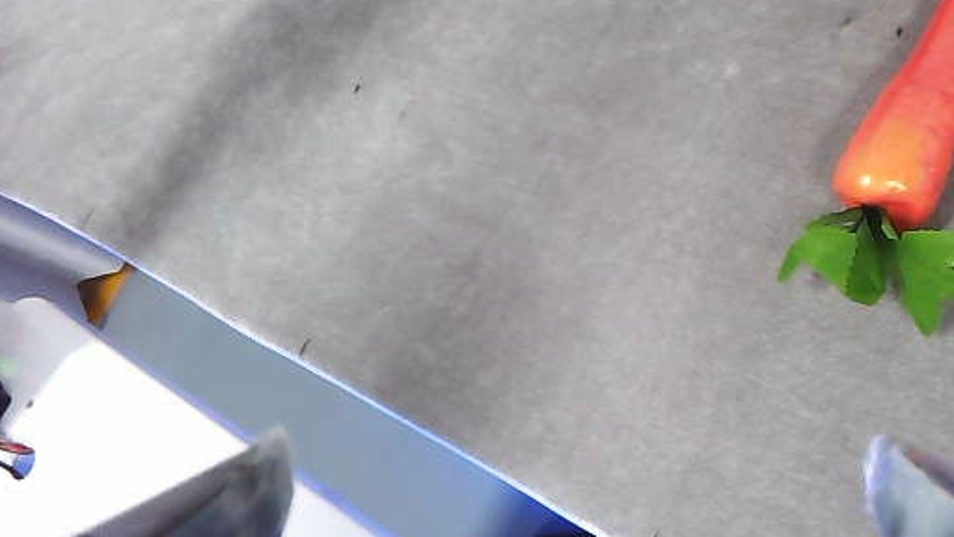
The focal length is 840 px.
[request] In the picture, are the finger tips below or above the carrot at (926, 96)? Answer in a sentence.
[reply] In the picture, the finger tips are below the carrot at (926, 96).
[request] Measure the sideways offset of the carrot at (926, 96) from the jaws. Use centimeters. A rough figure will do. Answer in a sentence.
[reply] I'd say 13 cm right.
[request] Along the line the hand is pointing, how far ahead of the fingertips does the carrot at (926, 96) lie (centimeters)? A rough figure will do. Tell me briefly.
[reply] 22 cm ahead.
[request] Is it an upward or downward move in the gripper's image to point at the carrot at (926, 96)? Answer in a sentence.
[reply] I'd say up.
